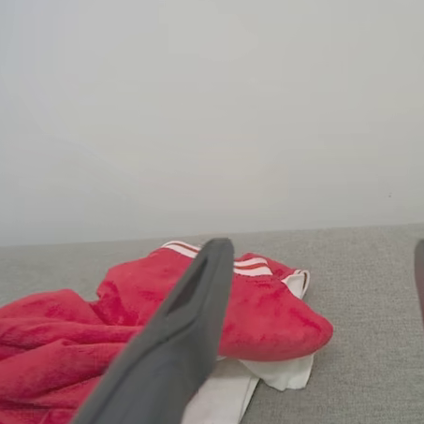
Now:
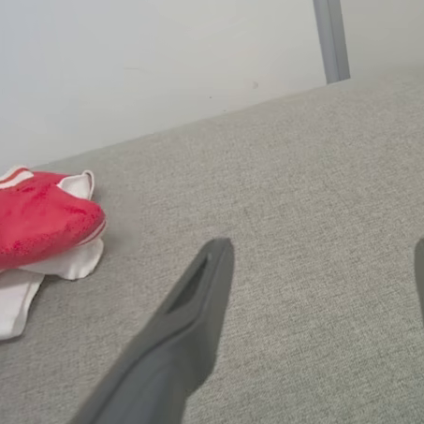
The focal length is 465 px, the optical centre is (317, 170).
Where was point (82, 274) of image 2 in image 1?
[294, 384]
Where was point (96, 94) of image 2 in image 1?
[289, 172]
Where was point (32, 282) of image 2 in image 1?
[251, 380]
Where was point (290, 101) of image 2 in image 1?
out of view
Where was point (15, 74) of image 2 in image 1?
[228, 141]
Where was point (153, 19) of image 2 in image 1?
[359, 117]
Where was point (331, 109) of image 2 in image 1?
out of view
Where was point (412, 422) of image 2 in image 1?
out of view
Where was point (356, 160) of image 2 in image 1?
out of view
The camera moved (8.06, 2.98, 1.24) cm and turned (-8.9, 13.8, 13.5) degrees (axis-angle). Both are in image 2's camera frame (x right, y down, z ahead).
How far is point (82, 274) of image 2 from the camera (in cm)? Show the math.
In image 1: (294, 384)
Lens distortion: small
Without the rotation = (294, 384) rotated by (8.9, -13.8, -13.5) degrees = (226, 319)
Shift in x = 226 - 82 = 144 px
Pixels from centre = 226 - 317 = -91 px
Depth = (focal length * move right - pixels from centre * move ahead) / shift = (465 * 8.06 - (-91) * 1.24) / 144 = (3747.9 - (-112.84)) / 144 = 3860.74 / 144 = 26.8 cm
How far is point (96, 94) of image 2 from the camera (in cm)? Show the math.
In image 1: (289, 172)
Lens distortion: small
Without the rotation = (289, 172) rotated by (8.9, -13.8, -13.5) degrees = (165, 119)
Shift in x = 165 - 96 = 69 px
Pixels from centre = 165 - 317 = -152 px
Depth = (focal length * move right - pixels from centre * move ahead) / shift = (465 * 8.06 - (-152) * 1.24) / 69 = (3747.9 - (-188.48)) / 69 = 3936.38 / 69 = 57.0 cm
